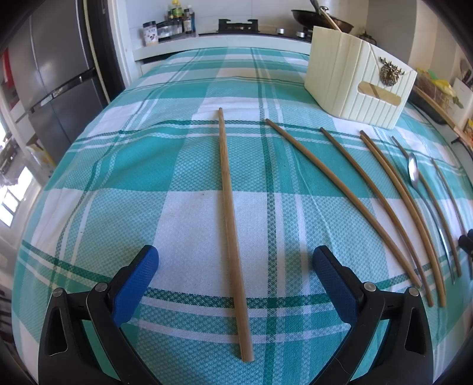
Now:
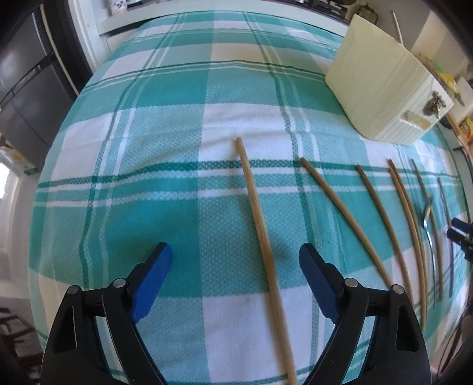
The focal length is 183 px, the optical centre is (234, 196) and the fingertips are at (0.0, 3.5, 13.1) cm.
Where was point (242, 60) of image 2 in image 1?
[238, 76]
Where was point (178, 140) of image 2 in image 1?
[182, 113]
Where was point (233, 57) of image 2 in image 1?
[232, 75]
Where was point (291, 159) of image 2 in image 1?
[258, 120]
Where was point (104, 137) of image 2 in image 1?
[134, 113]
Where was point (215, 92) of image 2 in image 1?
[213, 91]
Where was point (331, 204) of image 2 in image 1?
[290, 145]
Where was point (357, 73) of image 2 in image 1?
[320, 68]
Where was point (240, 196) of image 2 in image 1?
[214, 136]
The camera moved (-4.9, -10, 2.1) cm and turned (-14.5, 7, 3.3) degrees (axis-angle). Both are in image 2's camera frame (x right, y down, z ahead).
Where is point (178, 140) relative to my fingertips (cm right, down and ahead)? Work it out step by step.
Match in image 1: (182, 113)
Lens distortion: too large to triangulate
Depth by eye: about 14.3 cm
Right of the camera: about -4.7 cm
Down from the camera: about -4.6 cm
From the fingertips = (right, down, depth) - fingertips = (-4.7, -4.6, 14.3) - (0.0, 3.5, 13.1) = (-4.7, -8.1, 1.2) cm
Would the fingertips close on that exact spot? no
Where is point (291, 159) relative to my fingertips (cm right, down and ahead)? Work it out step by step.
Match in image 1: (258, 120)
Lens distortion: small
Without the rotation = (258, 120) rotated by (14.5, -7, -3.3) degrees = (231, 58)
Parallax in y = 58 - 159 = -101 px
Pixels from centre = 58 - 196 = -138 px
Depth = (focal length * move down - pixels from centre * move ahead) / parallax = (183 * (-10) - (-138) * 2.1) / (-101) = (-1830 - (-289.8)) / (-101) = -1540.2 / (-101) = 15.2 cm
Right of the camera: about 4.9 cm
Down from the camera: about -3.2 cm
From the fingertips = (right, down, depth) - fingertips = (4.9, -3.2, 15.2) - (0.0, 3.5, 13.1) = (4.9, -6.7, 2.1) cm
Would the fingertips close on that exact spot? no
